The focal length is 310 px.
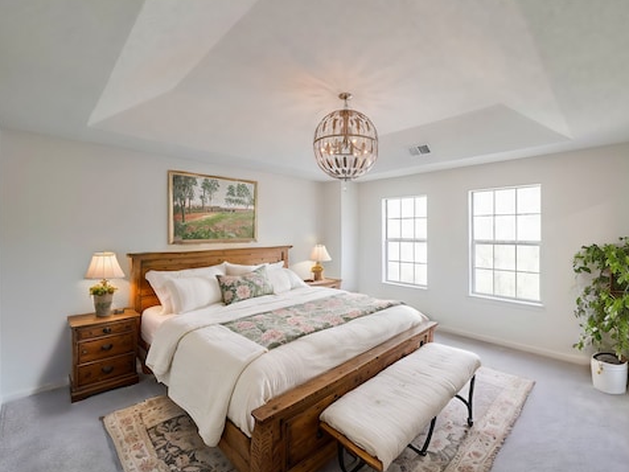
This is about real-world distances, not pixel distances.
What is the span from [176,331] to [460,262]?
345 cm

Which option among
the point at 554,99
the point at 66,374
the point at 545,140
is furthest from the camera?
the point at 66,374

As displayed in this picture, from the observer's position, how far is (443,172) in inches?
168

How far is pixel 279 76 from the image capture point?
7.84 ft

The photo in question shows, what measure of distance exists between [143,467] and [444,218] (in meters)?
4.00

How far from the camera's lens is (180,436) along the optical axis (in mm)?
2407

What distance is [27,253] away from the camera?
3.21 meters

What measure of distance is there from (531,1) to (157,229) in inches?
152

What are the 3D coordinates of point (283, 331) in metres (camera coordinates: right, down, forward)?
(-0.20, 0.72, 2.44)

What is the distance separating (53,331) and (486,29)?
168 inches

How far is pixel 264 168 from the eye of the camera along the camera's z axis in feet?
14.9

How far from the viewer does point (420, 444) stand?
213 centimetres

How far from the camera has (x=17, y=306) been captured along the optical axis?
10.5 feet

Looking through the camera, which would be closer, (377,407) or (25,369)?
(377,407)

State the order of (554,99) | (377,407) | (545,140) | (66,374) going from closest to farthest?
(377,407) < (554,99) < (545,140) < (66,374)

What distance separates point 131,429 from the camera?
253 cm

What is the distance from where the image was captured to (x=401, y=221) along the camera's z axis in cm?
501

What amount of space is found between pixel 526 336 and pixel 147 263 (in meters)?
4.47

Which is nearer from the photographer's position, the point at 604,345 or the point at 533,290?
the point at 604,345

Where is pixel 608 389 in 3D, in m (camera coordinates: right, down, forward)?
(2.66, 1.38, 2.48)

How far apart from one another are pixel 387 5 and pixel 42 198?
3382 millimetres

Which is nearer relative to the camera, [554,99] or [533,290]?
[554,99]

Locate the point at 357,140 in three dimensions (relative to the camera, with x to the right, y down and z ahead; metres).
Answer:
(0.33, -0.67, 2.17)
